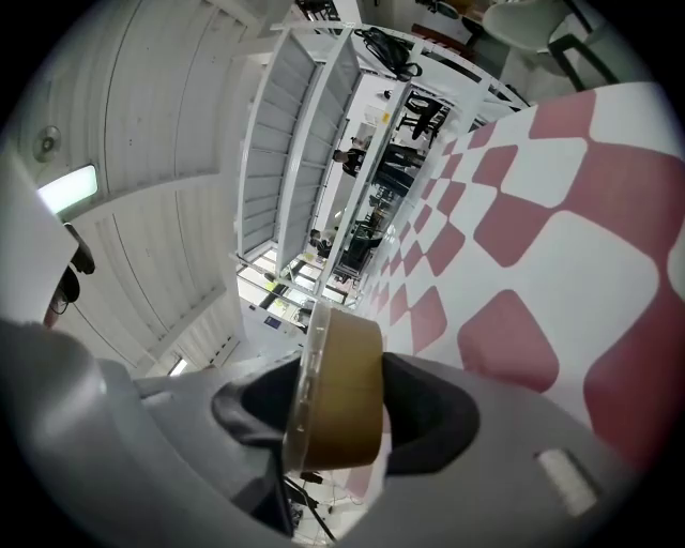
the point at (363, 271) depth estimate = 2.10 m.
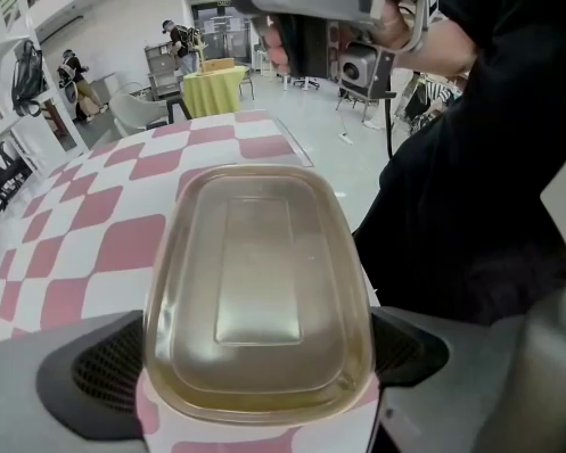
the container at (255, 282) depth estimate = 0.11 m.
